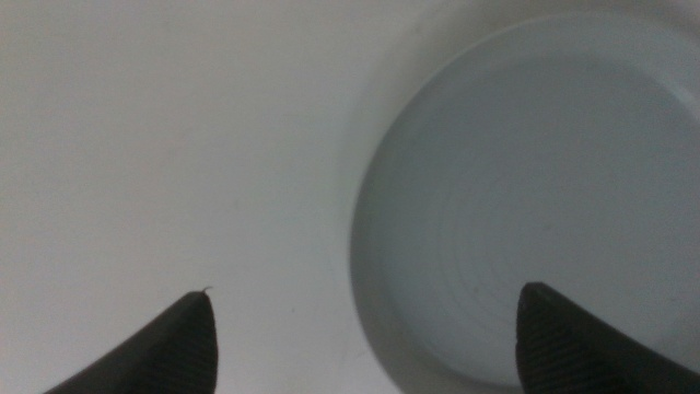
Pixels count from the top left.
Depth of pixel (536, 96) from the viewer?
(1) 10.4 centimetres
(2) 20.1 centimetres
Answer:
2
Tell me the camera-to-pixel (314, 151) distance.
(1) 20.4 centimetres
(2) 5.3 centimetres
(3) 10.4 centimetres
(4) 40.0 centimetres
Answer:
1
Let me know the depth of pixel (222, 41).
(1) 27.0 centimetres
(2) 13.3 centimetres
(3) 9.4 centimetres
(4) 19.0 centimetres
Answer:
4
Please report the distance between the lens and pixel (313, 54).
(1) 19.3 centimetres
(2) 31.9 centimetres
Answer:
1
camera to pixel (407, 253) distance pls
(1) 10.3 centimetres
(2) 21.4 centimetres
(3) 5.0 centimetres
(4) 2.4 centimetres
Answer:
2
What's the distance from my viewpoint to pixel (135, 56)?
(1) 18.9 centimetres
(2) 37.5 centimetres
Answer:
1
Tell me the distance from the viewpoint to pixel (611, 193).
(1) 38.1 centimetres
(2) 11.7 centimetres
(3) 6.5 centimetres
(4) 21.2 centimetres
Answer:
4
